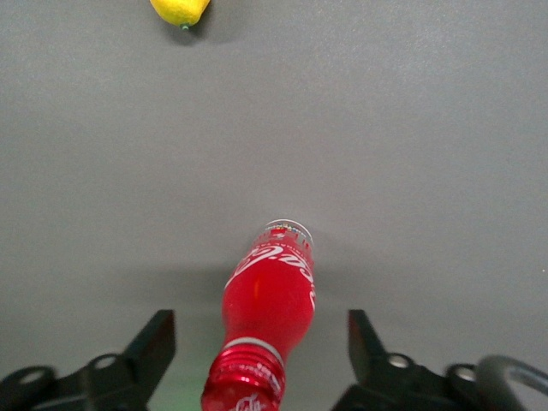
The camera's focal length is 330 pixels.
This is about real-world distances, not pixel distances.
how far away is the spot at pixel (31, 62) from the spot at pixel (397, 300) Answer: 38 cm
Please tell me the depth of the tilted coke bottle as seen from the camera. Don't guess: give "N/A" if it isn't shown. Answer: 14 cm
